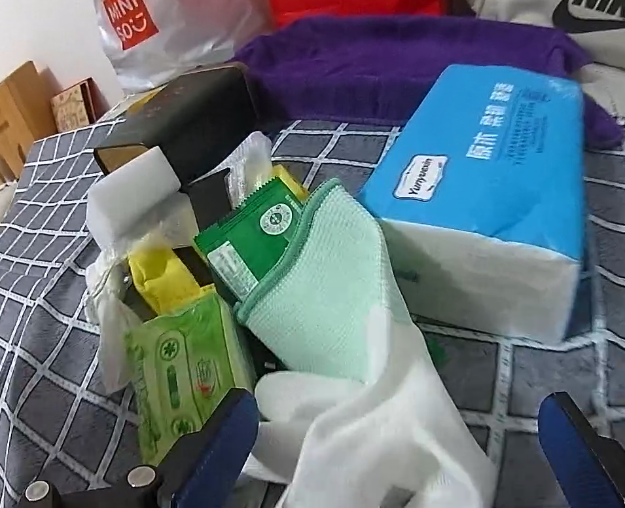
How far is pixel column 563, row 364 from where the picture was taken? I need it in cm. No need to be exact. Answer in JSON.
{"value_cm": 13}
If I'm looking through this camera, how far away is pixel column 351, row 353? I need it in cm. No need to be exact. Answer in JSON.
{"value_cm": 13}
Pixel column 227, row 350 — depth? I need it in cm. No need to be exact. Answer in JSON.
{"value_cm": 15}
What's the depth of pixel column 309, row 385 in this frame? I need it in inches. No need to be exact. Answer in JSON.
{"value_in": 5}
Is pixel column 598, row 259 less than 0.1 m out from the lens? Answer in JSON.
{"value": false}
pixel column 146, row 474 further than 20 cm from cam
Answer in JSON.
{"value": false}
